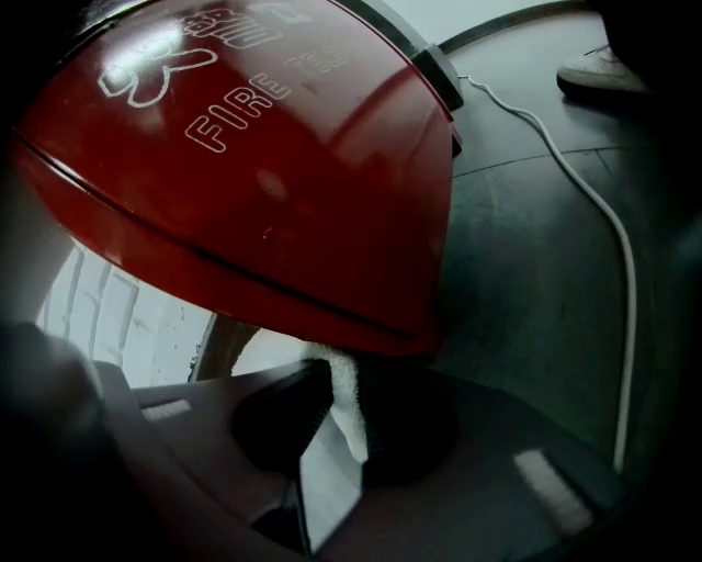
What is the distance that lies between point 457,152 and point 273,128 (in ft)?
1.098

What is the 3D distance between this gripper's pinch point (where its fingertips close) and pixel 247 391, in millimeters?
65

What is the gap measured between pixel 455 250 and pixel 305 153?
18.7 centimetres

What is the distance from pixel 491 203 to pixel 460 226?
0.049 m

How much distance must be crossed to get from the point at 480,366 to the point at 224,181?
20.1cm

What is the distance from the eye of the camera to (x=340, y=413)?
89 millimetres

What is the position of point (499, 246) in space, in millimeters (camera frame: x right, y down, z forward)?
(154, -31, 133)

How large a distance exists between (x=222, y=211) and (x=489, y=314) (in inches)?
7.64

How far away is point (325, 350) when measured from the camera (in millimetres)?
103

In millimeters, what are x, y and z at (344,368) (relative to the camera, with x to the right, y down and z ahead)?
(-2, 57, 96)

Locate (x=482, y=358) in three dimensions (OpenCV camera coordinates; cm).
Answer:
(11.4, 7.0, 11.0)

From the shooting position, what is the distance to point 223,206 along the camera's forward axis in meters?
0.047

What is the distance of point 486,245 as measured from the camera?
0.479ft

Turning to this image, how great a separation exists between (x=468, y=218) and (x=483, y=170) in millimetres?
91

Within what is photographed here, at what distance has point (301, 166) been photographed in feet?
0.206

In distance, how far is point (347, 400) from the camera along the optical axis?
97mm

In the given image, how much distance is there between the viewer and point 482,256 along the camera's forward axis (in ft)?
0.481

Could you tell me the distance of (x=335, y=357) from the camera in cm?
9.9

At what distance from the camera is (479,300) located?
0.133 meters
